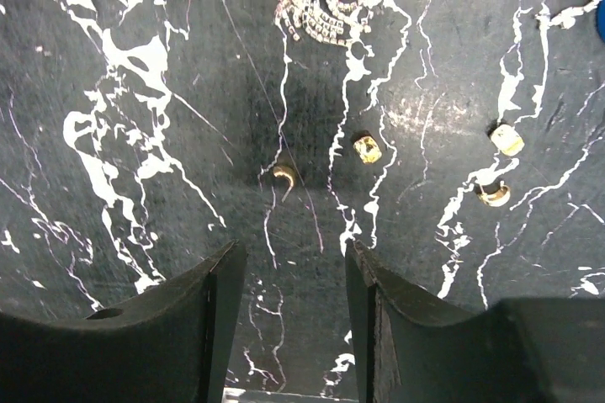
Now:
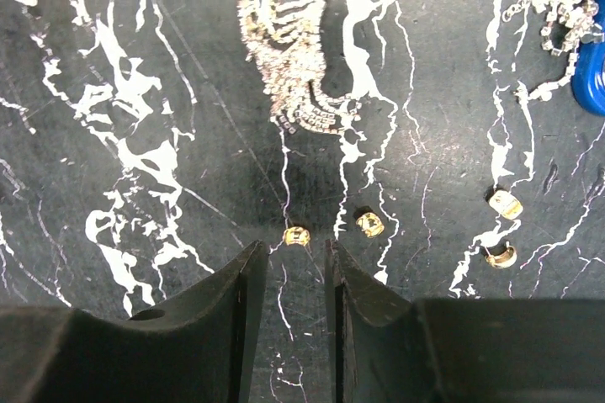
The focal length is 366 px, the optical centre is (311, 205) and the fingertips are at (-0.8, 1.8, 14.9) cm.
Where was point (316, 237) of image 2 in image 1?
[310, 160]
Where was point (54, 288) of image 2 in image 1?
[27, 197]
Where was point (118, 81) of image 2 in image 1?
out of view
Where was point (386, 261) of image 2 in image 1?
[379, 192]
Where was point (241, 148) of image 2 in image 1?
[239, 53]
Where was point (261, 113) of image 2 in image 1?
[264, 13]
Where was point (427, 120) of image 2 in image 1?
[440, 40]
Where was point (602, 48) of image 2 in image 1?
out of view
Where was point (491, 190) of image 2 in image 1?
[495, 124]
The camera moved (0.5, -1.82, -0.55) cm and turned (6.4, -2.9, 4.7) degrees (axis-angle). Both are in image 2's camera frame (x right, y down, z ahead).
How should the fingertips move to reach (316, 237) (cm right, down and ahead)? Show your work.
In image 1: (310, 160)
Lens distortion: small
Without the rotation = (310, 160) rotated by (-6.4, 2.9, -4.7) degrees = (326, 201)
Shift in y = 201 - 237 = -36 px
Pixels from centre = 201 - 205 = -4 px
Depth = (focal length · move down - pixels from centre · move ahead) / shift = (366 · (-1.82) - (-4) · (-0.55)) / (-36) = (-666.12 - 2.2) / (-36) = -668.32 / (-36) = 18.6 cm
Right of the camera = (x - centre x) · depth / focal length = (316 - 311) · 18.6 / 366 = 0.3 cm
Down from the camera = (y - centre y) · depth / focal length = (237 - 205) · 18.6 / 366 = 1.6 cm
Offset = (right, down, depth) - fingertips = (0.3, 1.6, 18.6) - (-0.8, 1.8, 14.9) = (1.1, -0.2, 3.7) cm
Between the fingers? no
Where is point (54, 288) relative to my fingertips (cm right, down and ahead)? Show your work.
In image 1: (27, 197)
Lens distortion: small
Without the rotation = (27, 197) rotated by (-6.4, 2.9, -4.7) degrees = (56, 259)
Shift in y = 259 - 288 = -29 px
Pixels from centre = 259 - 205 = 54 px
Depth = (focal length · move down - pixels from centre · move ahead) / shift = (366 · (-1.82) - 54 · (-0.55)) / (-29) = (-666.12 - (-29.7)) / (-29) = -636.42 / (-29) = 21.9 cm
Right of the camera ≈ -15.6 cm
Down from the camera ≈ 5.1 cm
Offset = (right, down, depth) - fingertips = (-15.6, 5.1, 21.9) - (-0.8, 1.8, 14.9) = (-14.8, 3.3, 7.0) cm
Between the fingers? no
